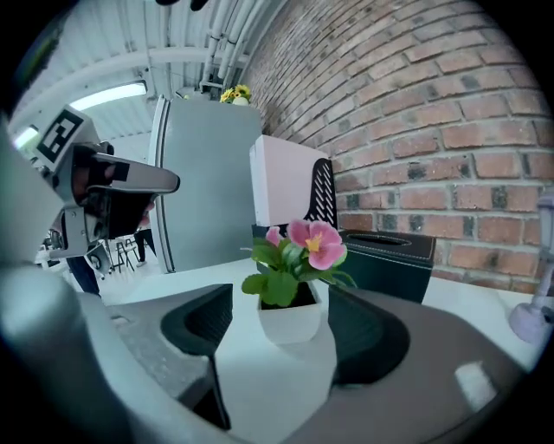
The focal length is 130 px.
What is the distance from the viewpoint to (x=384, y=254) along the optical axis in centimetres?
13.9

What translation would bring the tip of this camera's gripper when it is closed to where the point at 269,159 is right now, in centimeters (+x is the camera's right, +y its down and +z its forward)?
(-1.1, -17.8, 16.3)

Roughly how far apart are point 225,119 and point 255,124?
169 mm

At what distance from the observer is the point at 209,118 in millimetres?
511

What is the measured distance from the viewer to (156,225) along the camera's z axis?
1.371ft

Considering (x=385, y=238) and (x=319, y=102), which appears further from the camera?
(x=319, y=102)

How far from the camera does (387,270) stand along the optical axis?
5.28 inches

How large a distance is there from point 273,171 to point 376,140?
281 mm

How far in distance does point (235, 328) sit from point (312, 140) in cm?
59.7

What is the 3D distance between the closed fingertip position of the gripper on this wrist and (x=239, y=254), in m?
0.555

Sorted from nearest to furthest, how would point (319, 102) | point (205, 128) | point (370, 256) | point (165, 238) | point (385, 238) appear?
1. point (370, 256)
2. point (385, 238)
3. point (319, 102)
4. point (165, 238)
5. point (205, 128)

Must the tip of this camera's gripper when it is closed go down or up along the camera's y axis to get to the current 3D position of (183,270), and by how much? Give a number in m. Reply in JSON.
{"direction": "down", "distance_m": 0.177}

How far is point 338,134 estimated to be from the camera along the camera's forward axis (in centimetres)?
35.5

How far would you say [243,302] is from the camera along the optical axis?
10.19 inches

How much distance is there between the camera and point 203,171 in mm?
522

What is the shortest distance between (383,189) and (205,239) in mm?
662

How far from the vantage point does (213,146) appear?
536 millimetres

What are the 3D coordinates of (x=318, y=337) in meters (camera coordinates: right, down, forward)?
(0.062, 0.181, 0.153)

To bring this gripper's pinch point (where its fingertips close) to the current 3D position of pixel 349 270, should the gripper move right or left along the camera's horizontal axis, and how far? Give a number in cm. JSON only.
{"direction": "right", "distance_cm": 12.2}

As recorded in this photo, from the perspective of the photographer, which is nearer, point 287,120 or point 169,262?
point 169,262

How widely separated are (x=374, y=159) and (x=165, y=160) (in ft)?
2.464

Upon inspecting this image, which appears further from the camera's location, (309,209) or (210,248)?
(210,248)

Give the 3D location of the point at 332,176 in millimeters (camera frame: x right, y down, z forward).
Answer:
(178, -135, 398)

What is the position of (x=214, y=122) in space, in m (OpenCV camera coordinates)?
(-0.314, -0.471, 0.527)

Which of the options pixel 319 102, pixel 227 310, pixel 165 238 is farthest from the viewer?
pixel 165 238

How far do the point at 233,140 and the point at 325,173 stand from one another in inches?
19.29

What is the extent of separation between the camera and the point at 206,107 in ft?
1.628
